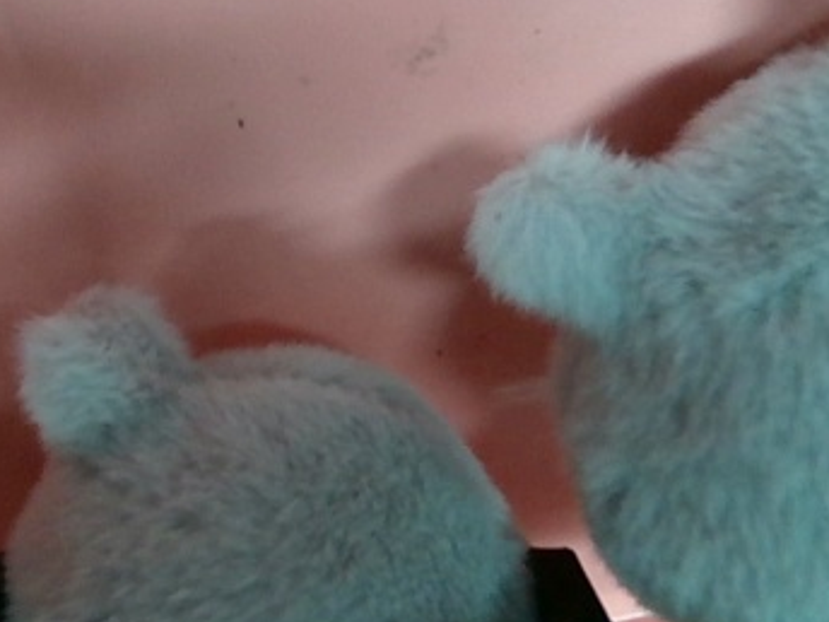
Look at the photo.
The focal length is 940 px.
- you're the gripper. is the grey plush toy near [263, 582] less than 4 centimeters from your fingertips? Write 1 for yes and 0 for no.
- 0
